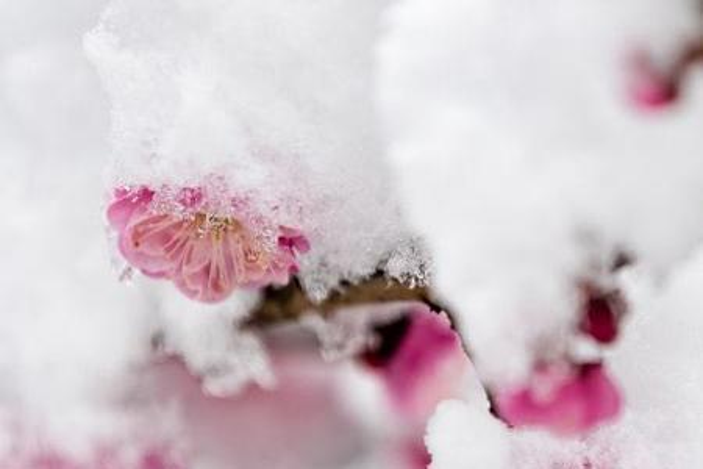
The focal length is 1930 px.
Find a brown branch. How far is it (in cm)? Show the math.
Position in the image: (336, 300)
Endpoints: (253, 311), (428, 289)
Apparent span = sqrt((428 - 253)^2 + (311 - 289)^2) = 176 px
Physical span: about 2.2 cm
Depth = focal length * physical span / apparent span = 1930 * 2.2 / 176 = 24.1 cm
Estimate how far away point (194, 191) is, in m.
0.222
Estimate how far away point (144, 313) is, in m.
0.262
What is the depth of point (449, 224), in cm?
18.0
